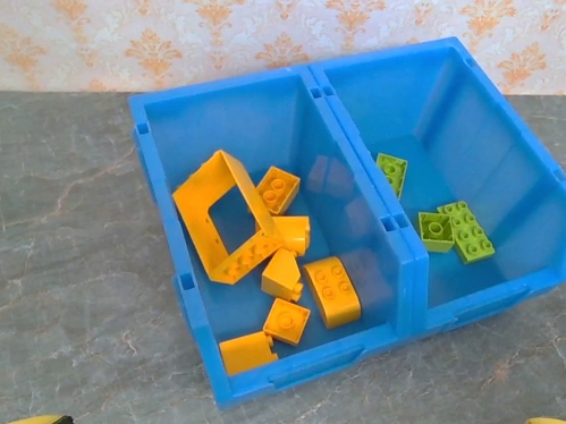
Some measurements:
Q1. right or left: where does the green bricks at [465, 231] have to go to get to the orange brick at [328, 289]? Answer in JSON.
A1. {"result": "left"}

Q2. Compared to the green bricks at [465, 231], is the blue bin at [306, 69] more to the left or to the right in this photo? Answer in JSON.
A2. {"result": "left"}

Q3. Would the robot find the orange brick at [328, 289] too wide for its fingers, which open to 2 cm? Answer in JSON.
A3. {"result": true}

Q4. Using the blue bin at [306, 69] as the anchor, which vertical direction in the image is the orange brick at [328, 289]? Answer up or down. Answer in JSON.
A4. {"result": "down"}

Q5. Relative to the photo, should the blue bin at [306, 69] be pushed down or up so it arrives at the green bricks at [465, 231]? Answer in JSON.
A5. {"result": "down"}

